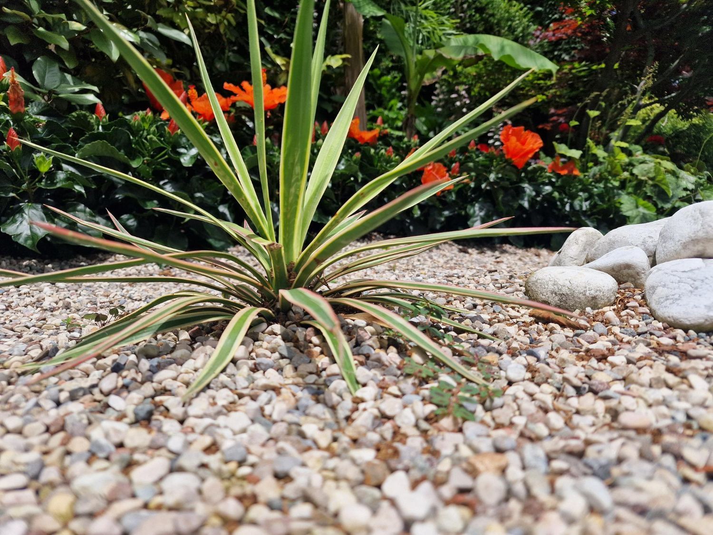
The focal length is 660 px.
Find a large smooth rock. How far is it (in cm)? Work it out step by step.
Location: (572, 287)
Opposite edges: (525, 284), (616, 290)
Size in the image = √((616 − 525)² + (290 − 284)²) = 91 px
Physical size ≈ 14.6 cm
Depth = focal length × physical size / size in the image = 660 × 14.6 / 91 = 105.9 cm
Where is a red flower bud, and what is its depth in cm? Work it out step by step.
Location: (15, 95)
Opposite edges: (11, 67), (18, 112)
Size in the image = √((18 − 11)² + (112 − 67)²) = 46 px
Physical size ≈ 8.8 cm
Depth = focal length × physical size / size in the image = 660 × 8.8 / 46 = 126.3 cm
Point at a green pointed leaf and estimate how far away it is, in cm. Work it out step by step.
Location: (410, 335)
Opposite edges: (331, 299), (486, 383)
Size in the image = √((486 − 331)² + (383 − 299)²) = 176 px
Physical size ≈ 20.6 cm
Depth = focal length × physical size / size in the image = 660 × 20.6 / 176 = 77.3 cm
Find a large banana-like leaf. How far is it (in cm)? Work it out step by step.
Location: (496, 51)
Opposite edges: (443, 42), (556, 63)
Size in the image = √((556 − 443)² + (63 − 42)²) = 115 px
Physical size ≈ 36.4 cm
Depth = focal length × physical size / size in the image = 660 × 36.4 / 115 = 208.9 cm
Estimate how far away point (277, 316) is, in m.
0.891
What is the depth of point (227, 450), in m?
0.656
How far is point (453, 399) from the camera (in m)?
0.727
